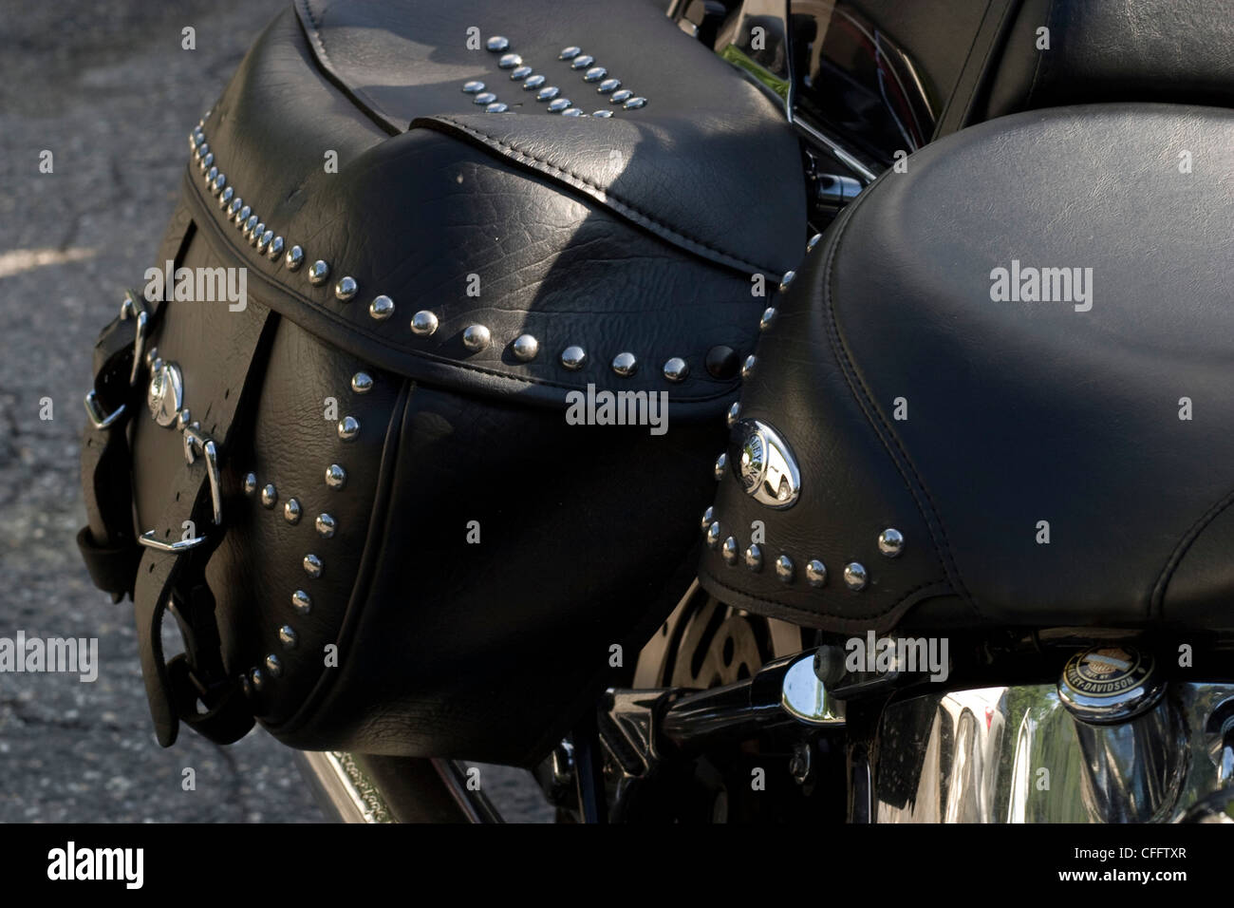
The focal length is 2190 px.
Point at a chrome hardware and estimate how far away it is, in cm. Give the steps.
Position in the image: (765, 463)
Endpoints: (739, 420), (789, 506)
Size in pixels = √((789 - 739)² + (506 - 420)²) = 99 px
Actual size ≈ 4.4 cm
Distance from the camera = focal length × actual size / size in pixels = 2190 × 4.4 / 99 = 97.3 cm
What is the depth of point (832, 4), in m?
1.277
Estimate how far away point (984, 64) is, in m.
1.103
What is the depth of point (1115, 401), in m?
0.889
